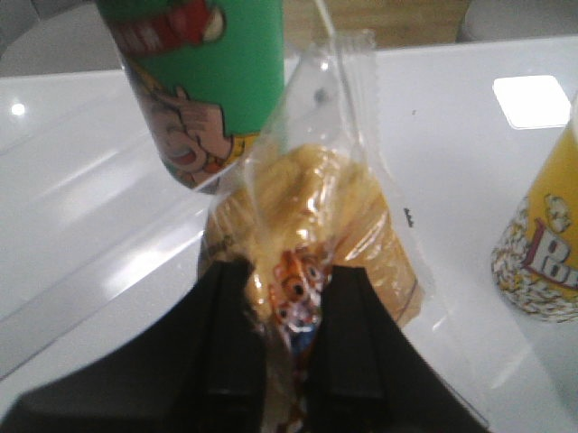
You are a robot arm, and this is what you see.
Checking the surface at (50, 285) against the surface at (377, 290), the one with less depth is the surface at (377, 290).
The surface at (200, 356) is at a depth of 0.08 m.
Comparing how far the surface at (274, 261) and the surface at (424, 188) are from the camera, the nearer is the surface at (274, 261).
In this image, the depth of the surface at (519, 149) is roughly 0.49 m.
The distance between the lens and the surface at (501, 391) is 0.35 m.
